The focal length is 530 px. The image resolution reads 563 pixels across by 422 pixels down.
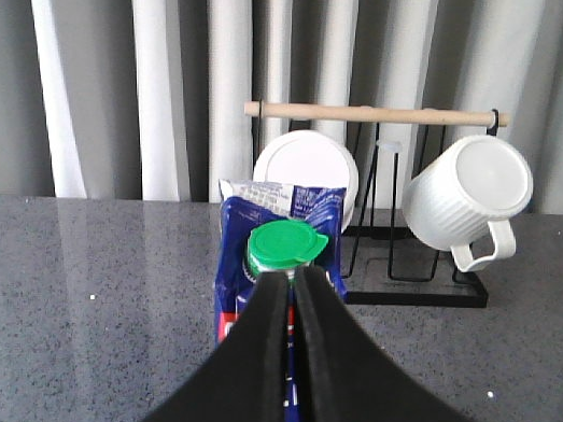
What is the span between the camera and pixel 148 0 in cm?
55.0

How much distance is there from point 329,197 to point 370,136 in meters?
0.381

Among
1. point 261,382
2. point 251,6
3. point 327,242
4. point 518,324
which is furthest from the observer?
point 251,6

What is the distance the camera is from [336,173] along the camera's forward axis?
1.371 feet

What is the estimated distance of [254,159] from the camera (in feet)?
2.098

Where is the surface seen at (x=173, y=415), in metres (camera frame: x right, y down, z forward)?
(-0.013, 0.025, 0.068)

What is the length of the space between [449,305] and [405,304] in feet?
0.139

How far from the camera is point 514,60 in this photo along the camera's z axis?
0.590 meters

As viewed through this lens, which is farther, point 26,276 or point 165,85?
point 165,85

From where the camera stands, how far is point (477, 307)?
1.668 ft

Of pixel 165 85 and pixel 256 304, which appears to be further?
pixel 165 85

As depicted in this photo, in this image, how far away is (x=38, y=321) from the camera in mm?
470

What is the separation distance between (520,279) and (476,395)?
0.195 meters

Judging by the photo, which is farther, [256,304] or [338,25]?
[338,25]

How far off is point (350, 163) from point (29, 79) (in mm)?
433

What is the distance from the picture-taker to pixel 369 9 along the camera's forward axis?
22.95 inches

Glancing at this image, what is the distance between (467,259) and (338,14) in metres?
0.271

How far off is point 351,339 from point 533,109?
0.653 m

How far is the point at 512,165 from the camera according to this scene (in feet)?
1.409

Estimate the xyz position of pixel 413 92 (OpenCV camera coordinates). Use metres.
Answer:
(0.154, -0.138, 0.602)

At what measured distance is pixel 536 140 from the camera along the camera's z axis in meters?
0.676

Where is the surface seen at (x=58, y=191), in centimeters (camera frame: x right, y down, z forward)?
(-27.9, -2.6, 67.6)

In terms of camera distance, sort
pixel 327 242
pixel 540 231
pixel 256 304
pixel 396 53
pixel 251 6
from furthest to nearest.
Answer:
pixel 540 231 > pixel 396 53 > pixel 251 6 > pixel 327 242 > pixel 256 304
